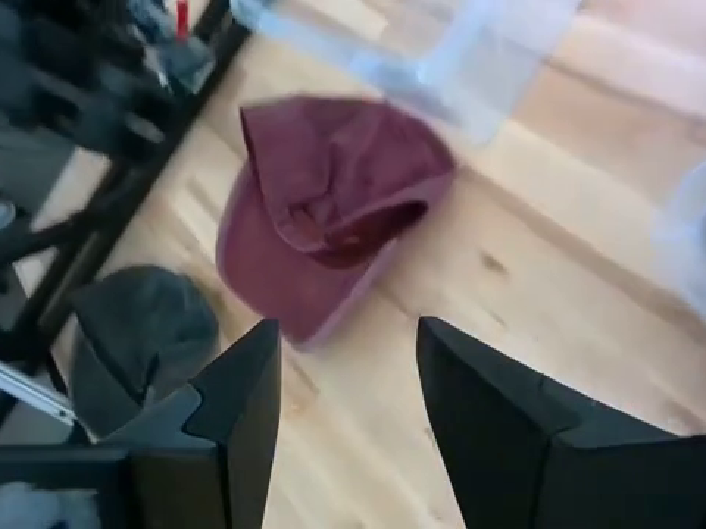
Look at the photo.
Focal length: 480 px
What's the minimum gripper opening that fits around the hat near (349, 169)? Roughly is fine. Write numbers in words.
Twenty-one centimetres.
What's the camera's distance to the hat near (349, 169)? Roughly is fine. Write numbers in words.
Forty-one centimetres.
